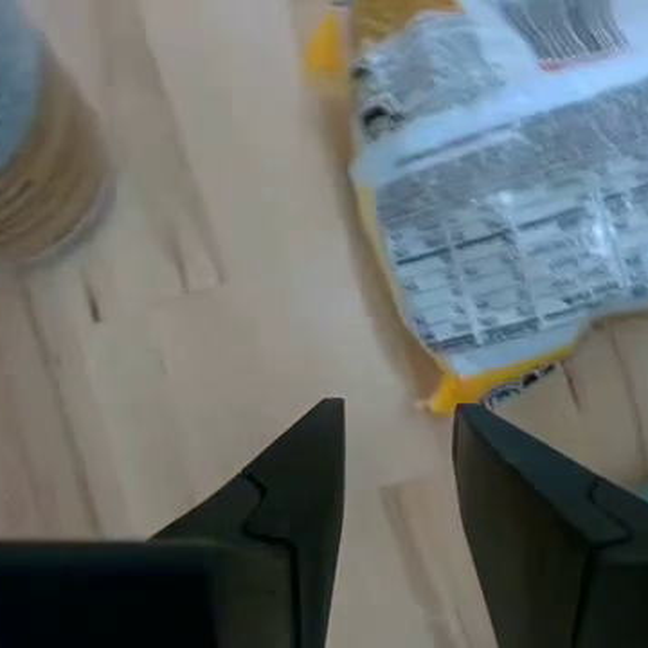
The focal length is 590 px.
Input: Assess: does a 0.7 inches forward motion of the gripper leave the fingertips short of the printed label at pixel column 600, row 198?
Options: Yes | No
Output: Yes
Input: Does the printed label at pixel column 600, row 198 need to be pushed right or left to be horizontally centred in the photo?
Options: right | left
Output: left
